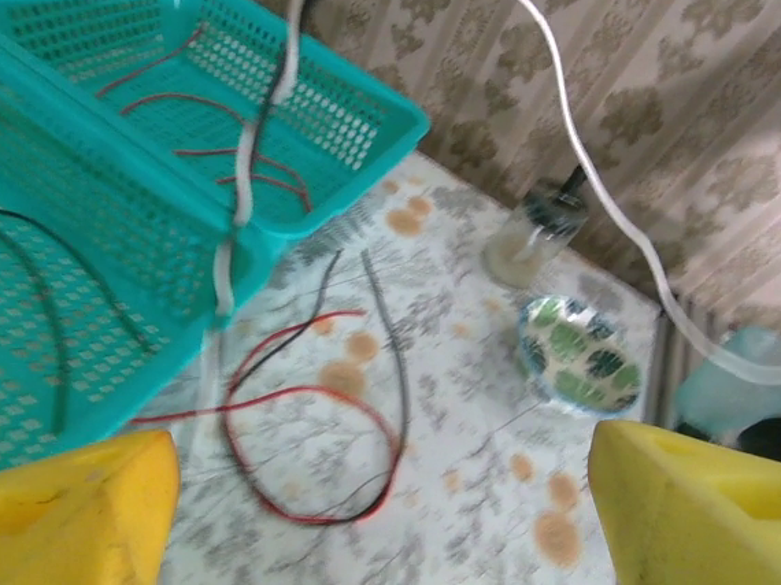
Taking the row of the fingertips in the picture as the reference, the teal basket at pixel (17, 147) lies above it.
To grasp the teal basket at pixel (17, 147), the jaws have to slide left.
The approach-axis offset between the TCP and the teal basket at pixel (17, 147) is 341 mm.
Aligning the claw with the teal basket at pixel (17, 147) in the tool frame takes 283 mm to the left and 32 mm down.
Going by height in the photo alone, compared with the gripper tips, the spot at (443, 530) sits lower.
